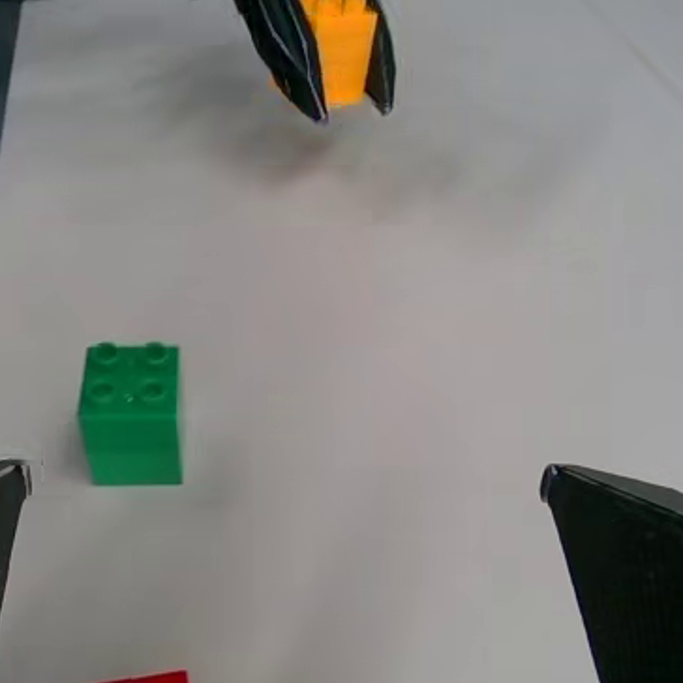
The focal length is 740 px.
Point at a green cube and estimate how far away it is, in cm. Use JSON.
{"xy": [128, 408], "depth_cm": 22.5}
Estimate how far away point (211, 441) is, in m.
0.268
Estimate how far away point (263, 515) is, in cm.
24.9
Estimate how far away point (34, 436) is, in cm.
26.8
